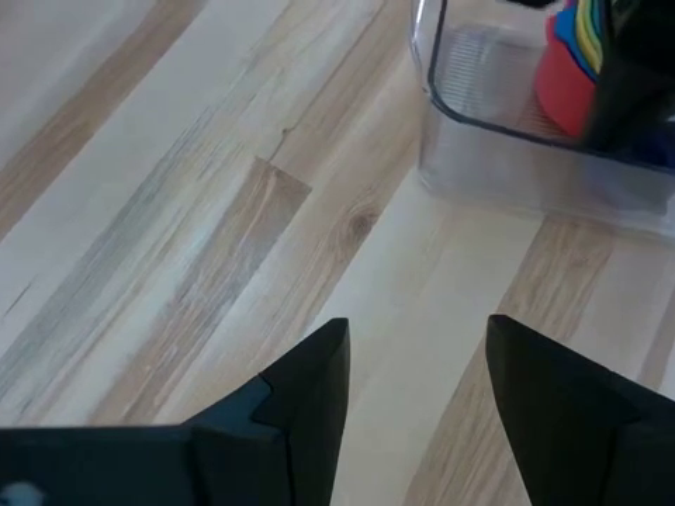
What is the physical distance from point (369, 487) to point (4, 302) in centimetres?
22.3

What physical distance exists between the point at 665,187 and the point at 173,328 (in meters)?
0.32

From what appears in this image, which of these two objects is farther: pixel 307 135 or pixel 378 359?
pixel 307 135

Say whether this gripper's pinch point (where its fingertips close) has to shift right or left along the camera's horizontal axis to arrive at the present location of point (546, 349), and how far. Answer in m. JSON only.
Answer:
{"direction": "right", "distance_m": 0.019}

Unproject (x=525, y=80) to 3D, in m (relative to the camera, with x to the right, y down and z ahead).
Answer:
(0.127, -0.117, 0.299)

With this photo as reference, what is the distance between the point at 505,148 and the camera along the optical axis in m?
0.29

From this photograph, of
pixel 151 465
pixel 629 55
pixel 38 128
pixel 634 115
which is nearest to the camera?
pixel 151 465

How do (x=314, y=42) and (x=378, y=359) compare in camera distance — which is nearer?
(x=378, y=359)

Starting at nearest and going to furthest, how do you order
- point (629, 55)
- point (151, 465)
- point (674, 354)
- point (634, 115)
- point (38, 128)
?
point (151, 465) → point (629, 55) → point (634, 115) → point (674, 354) → point (38, 128)

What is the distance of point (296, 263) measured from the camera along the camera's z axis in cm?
26.9

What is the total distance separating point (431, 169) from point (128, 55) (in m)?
0.21

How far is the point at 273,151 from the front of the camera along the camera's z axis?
287 mm

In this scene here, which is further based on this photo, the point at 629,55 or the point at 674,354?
the point at 674,354

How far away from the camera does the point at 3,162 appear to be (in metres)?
0.29

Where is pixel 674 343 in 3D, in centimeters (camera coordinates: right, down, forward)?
(20.0, 5.4, 25.2)

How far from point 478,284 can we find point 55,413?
0.24m

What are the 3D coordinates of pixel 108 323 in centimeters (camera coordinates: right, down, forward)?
(-12.6, 3.9, 26.1)

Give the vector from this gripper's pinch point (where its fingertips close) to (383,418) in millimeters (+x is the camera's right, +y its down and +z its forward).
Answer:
(6, 70, 137)

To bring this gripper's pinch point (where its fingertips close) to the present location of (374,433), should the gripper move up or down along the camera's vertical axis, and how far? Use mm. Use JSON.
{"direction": "down", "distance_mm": 77}

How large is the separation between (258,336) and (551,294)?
0.17 m

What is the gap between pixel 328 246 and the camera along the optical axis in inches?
10.67

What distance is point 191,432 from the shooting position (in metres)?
0.04

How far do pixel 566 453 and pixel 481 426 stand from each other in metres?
0.19

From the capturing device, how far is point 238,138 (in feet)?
0.95

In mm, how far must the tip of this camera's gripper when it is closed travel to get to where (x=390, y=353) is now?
151

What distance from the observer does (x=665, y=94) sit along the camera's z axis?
185 mm

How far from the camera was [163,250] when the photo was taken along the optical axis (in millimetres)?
272
